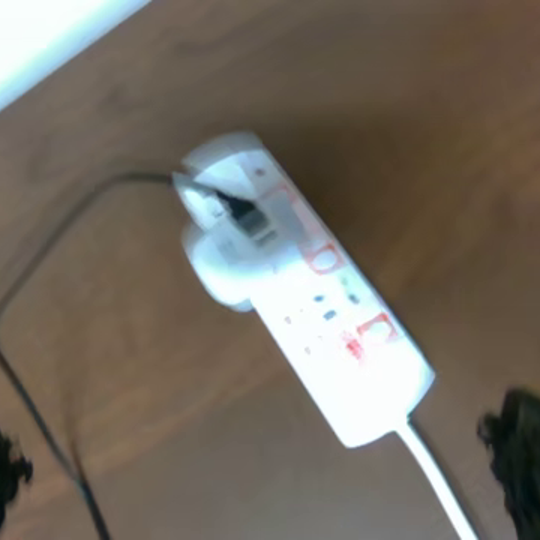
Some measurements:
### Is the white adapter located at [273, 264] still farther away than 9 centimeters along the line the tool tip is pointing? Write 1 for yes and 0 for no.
1

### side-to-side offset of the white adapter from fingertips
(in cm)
2.1 right

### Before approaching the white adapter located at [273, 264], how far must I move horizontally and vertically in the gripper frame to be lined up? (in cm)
2.1 right, then 4.2 down

